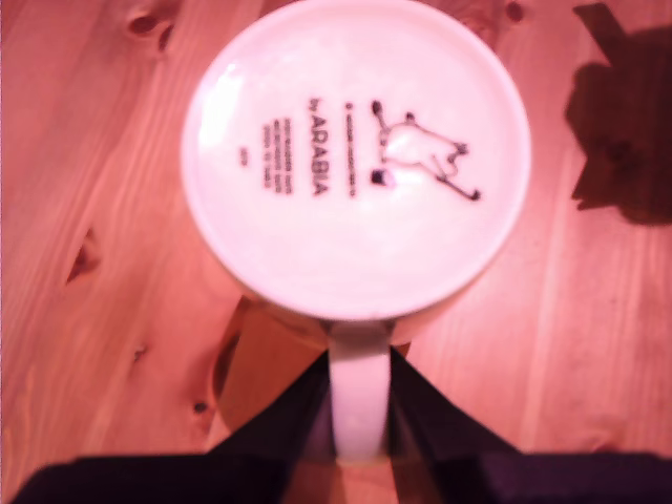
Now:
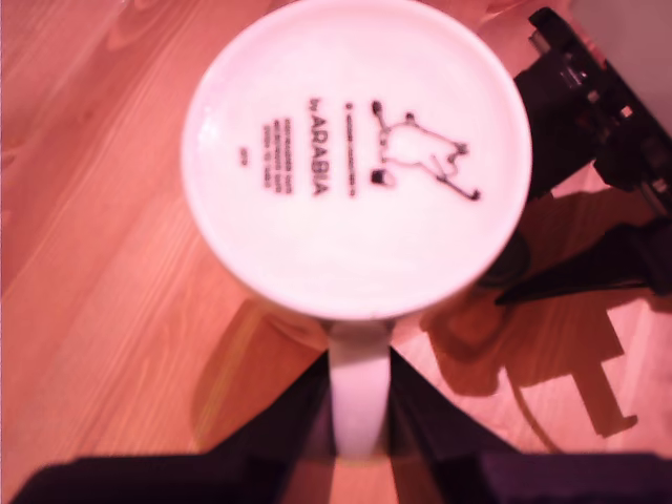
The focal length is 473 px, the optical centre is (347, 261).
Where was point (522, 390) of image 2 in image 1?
hidden
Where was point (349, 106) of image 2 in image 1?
moved
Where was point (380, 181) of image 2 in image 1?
moved
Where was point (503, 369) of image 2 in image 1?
hidden
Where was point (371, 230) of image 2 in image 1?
moved
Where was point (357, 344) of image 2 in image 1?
moved
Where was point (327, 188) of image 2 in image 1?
moved
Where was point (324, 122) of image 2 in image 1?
moved
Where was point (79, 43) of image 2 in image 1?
out of view
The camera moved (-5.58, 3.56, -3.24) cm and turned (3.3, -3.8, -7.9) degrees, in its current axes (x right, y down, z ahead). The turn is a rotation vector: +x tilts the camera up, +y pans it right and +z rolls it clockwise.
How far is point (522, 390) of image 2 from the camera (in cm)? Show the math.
Same point in image 1: hidden, so can't triangulate
Depth by eye ~ 24.8 cm
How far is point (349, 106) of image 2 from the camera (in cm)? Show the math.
Same point in image 1: it moved, so can't triangulate
Depth by eye ~ 10.0 cm
